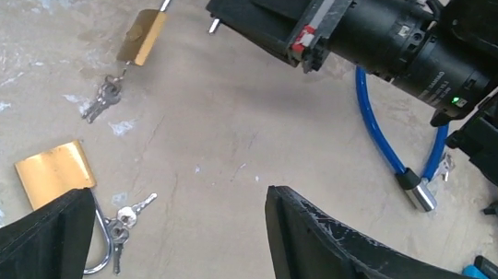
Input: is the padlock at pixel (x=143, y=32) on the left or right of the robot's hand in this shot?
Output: Left.
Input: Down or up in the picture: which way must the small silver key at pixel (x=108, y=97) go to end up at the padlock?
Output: Up.
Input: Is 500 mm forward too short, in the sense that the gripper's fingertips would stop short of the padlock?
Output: No.
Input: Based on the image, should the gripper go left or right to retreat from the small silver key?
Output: Right.
